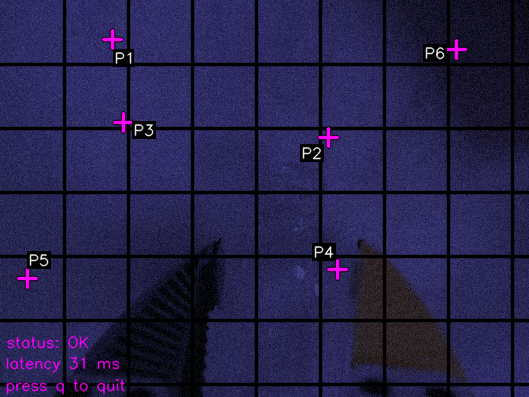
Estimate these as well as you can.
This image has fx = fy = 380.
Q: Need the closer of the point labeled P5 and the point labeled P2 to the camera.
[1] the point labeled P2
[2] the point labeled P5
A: 1
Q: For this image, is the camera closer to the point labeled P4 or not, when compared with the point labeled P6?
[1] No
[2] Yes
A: 1
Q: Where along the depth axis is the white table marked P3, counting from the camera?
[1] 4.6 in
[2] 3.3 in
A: 1
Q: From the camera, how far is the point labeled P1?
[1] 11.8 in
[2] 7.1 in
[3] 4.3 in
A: 3
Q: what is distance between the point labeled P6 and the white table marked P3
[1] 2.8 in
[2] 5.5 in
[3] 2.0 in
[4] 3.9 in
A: 4
